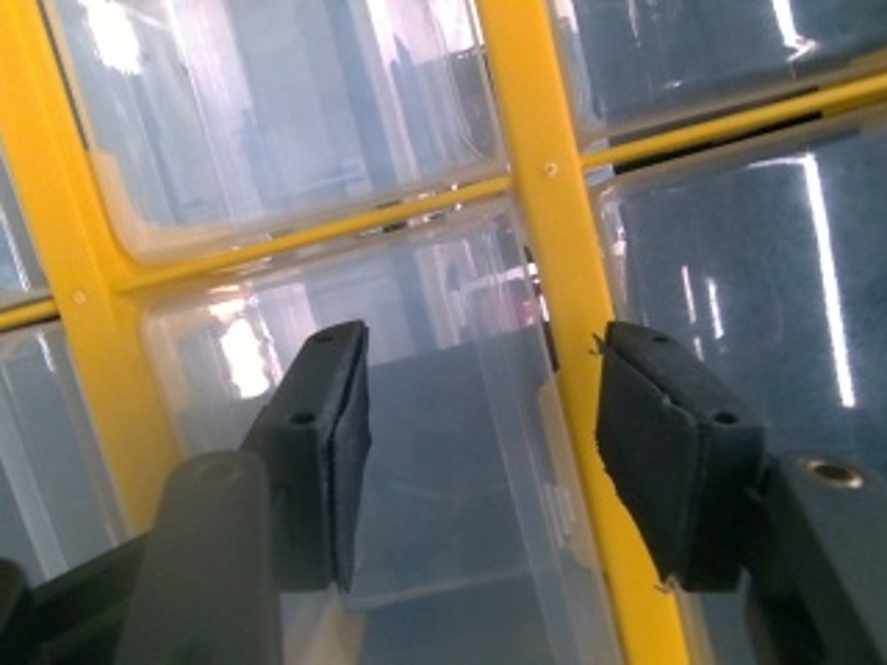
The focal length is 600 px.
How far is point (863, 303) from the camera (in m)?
0.119
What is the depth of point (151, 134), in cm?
12.1
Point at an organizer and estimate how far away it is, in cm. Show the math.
Pixel: (278, 114)
Opposite edges: (87, 134), (481, 58)
Span in pixels = √((481 - 87)² + (134 - 58)²) = 401 px
Physical span ≈ 8.0 cm
Distance = focal length × physical span / span in pixels = 600 × 8.0 / 401 = 12.0 cm
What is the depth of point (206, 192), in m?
0.121
